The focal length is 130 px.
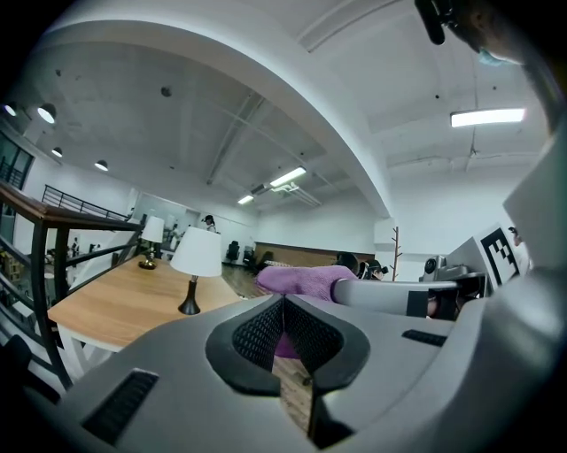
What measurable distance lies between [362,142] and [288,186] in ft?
7.188

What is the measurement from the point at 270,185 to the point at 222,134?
1.882 meters

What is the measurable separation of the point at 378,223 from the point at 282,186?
251.0cm

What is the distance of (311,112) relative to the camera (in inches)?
33.48

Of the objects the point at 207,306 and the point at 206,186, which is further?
the point at 206,186

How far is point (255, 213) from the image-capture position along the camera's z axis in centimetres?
703.8

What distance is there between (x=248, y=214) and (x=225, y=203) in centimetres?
128.9

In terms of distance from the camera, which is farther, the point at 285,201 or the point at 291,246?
the point at 285,201

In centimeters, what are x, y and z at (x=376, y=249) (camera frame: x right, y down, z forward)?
(199.0, 43.2, 245.7)

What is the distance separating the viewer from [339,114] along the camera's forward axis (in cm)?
106.0

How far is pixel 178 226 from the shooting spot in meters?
5.222

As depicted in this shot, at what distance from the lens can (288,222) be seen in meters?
5.103

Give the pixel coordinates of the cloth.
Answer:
[306, 280]

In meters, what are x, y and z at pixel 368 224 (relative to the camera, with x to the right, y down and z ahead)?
(2.088, -0.104, 2.895)

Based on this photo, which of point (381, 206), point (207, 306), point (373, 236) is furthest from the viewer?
point (373, 236)

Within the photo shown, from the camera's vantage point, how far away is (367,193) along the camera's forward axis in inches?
69.34

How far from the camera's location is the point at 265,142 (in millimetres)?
2905

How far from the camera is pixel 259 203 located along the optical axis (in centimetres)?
627.6
